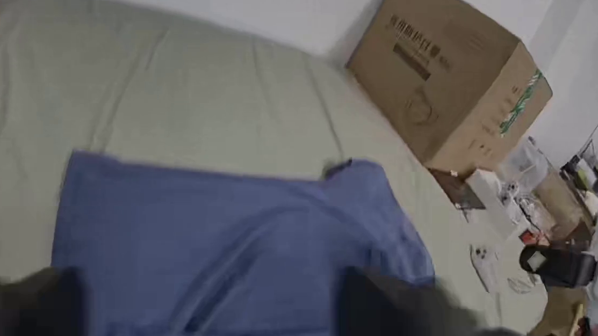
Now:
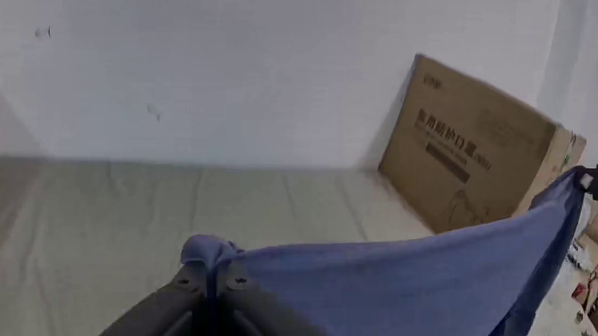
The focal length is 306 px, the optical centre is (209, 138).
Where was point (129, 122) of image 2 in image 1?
out of view
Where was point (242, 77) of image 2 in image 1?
out of view
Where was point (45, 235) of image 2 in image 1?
[19, 33]
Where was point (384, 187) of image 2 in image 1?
[348, 78]
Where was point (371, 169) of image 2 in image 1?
[339, 63]
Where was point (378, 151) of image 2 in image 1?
[348, 47]
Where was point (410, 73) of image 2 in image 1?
out of view
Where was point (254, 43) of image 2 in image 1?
out of view
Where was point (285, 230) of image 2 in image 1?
[246, 70]
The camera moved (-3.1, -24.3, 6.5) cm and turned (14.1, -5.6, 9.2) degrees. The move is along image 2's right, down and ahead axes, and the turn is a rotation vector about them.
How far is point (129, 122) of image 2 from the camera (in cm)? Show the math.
Match in image 1: out of view, so can't triangulate
Estimated depth ≈ 90.9 cm
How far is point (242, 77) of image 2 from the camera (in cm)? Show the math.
Match in image 1: out of view, so can't triangulate
Estimated depth ≈ 89.8 cm
